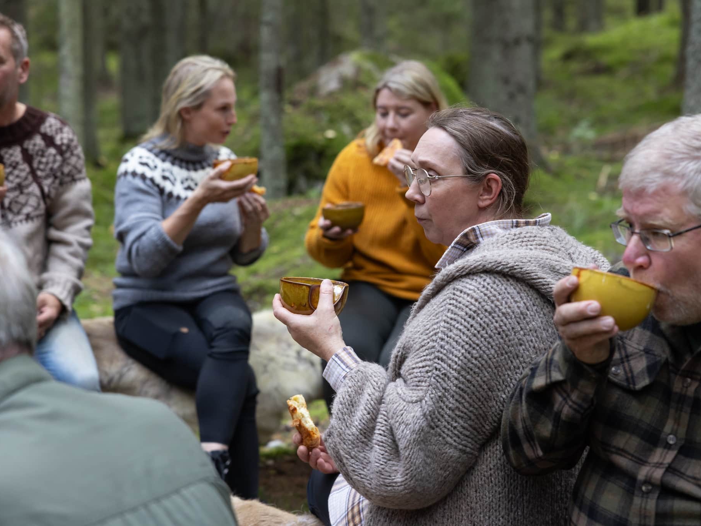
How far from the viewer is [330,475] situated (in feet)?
8.78

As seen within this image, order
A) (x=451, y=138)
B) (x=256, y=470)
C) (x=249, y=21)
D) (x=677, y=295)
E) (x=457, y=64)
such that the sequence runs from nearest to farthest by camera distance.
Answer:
(x=677, y=295) < (x=451, y=138) < (x=256, y=470) < (x=457, y=64) < (x=249, y=21)

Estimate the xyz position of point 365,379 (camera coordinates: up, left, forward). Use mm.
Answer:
(-304, -40, 2024)

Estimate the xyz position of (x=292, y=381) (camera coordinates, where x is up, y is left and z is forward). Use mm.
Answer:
(-639, 313, 4183)

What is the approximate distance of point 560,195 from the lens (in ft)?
27.7

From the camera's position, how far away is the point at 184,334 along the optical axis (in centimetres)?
363

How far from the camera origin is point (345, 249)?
3.97 metres

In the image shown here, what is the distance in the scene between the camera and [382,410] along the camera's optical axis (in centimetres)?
193

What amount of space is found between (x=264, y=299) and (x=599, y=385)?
14.6 ft

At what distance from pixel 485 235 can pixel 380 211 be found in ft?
6.09

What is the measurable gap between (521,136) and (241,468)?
7.02 ft

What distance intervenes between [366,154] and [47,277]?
5.65 ft

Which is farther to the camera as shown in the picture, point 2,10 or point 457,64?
point 457,64

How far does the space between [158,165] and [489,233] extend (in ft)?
7.03

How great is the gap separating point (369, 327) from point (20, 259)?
7.97 ft

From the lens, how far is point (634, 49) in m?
19.2

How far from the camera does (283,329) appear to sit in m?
4.34

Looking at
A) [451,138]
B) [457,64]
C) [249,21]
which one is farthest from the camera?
[249,21]

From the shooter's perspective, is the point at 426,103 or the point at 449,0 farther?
the point at 449,0

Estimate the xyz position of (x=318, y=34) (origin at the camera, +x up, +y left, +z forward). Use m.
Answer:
(5.47, 0.76, 18.48)

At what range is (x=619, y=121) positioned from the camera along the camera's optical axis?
14321 mm

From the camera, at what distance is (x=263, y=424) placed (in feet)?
13.8

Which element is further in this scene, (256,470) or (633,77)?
(633,77)
